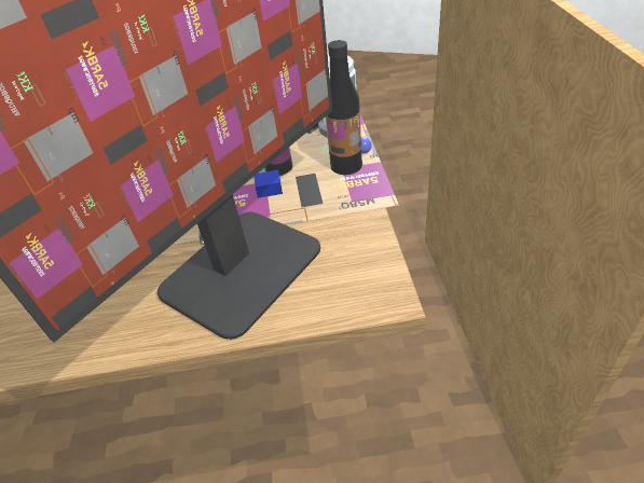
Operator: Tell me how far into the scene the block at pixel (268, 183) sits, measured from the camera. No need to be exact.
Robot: 89 cm
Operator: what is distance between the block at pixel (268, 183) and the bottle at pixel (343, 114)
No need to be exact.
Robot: 18 cm
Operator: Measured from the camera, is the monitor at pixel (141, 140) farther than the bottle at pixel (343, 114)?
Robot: no
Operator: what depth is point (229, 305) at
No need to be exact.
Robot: 72 cm
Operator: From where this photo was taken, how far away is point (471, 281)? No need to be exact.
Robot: 149 cm
